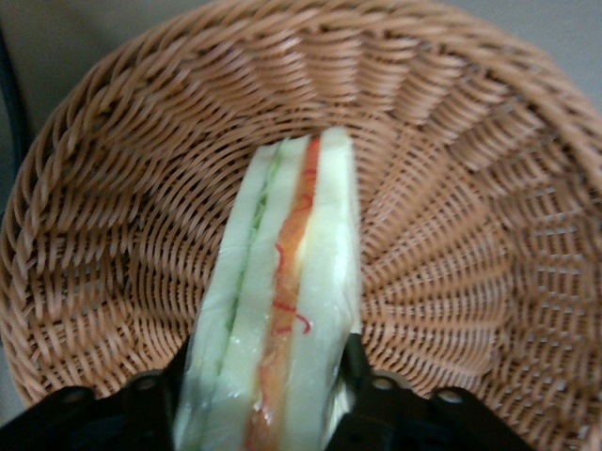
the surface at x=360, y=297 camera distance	18.2 cm
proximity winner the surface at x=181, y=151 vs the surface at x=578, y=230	the surface at x=578, y=230
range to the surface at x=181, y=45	13.7 cm
